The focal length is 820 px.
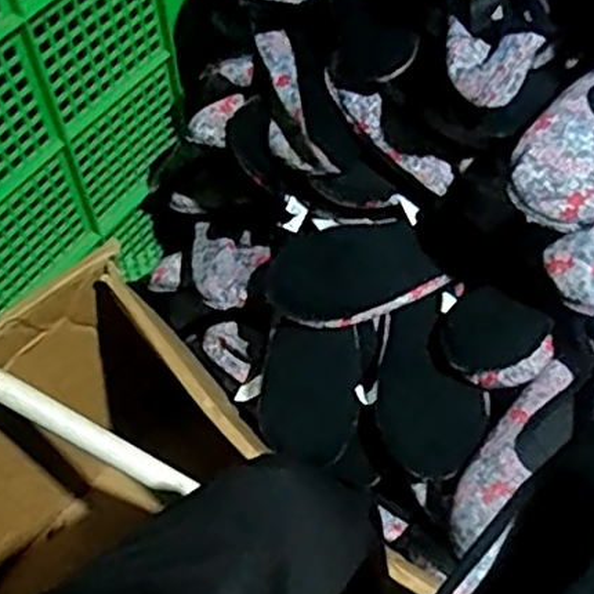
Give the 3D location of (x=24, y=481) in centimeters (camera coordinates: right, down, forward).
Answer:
(-28.1, 19.0, 81.3)

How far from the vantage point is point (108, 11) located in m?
0.77

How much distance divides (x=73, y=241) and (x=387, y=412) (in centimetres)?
39.5

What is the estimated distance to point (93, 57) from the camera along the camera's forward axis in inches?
30.71

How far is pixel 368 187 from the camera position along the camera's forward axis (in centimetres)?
77.4

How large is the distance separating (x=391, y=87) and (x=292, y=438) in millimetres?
319

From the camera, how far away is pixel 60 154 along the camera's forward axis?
799mm

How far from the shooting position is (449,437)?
2.436 ft

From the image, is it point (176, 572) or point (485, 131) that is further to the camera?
point (485, 131)

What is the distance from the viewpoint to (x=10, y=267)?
821 mm

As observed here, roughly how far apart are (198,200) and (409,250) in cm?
26.5

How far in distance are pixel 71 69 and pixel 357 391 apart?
1.305 feet

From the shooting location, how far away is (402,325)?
2.566ft

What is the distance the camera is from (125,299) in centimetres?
69.7

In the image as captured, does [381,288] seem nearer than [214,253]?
Yes

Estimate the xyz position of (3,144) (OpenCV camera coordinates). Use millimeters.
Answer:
(-266, -137, 736)

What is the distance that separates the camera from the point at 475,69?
2.120 feet

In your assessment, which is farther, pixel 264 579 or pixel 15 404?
pixel 15 404

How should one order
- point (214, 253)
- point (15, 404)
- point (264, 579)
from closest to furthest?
point (264, 579) < point (15, 404) < point (214, 253)

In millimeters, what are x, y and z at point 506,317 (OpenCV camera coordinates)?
(189, 20, 752)

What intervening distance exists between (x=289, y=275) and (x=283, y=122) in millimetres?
141

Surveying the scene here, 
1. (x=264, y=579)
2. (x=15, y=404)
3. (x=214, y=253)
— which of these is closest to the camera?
(x=264, y=579)

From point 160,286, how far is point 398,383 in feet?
1.00
